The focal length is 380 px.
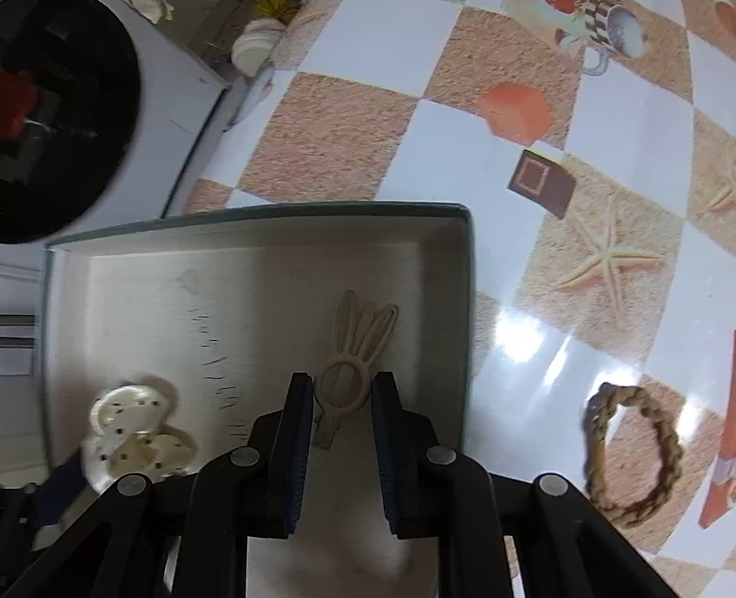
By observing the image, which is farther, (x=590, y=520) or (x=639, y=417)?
(x=639, y=417)

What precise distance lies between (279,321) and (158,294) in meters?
0.07

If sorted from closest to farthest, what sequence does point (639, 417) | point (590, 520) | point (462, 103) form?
point (590, 520)
point (639, 417)
point (462, 103)

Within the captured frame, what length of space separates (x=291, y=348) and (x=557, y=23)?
0.20 metres

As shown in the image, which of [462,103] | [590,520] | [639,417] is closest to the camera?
[590,520]

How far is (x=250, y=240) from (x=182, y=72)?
0.83 metres

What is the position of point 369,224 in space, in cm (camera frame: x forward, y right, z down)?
(11.8, 0.1, -2.4)

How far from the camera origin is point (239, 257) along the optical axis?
152mm

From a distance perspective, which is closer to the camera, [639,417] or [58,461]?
[639,417]

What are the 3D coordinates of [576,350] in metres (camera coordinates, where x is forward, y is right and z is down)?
(0.123, 0.078, 0.019)

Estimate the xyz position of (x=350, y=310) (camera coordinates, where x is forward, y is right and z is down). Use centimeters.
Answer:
(13.8, -0.7, 0.4)

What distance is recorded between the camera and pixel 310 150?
153 mm

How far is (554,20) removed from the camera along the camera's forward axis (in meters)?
0.13

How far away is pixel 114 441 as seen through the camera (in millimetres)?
112

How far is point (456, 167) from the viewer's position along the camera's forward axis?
138 mm

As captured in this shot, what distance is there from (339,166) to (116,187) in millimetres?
765

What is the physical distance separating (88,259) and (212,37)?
110.9 cm

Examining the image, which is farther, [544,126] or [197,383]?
[197,383]

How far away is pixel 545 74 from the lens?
131 millimetres

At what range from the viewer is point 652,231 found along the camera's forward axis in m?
0.12

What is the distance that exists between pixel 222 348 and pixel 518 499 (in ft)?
0.42

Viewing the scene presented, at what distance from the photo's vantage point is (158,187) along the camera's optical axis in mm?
783

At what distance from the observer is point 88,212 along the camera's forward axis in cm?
61.9
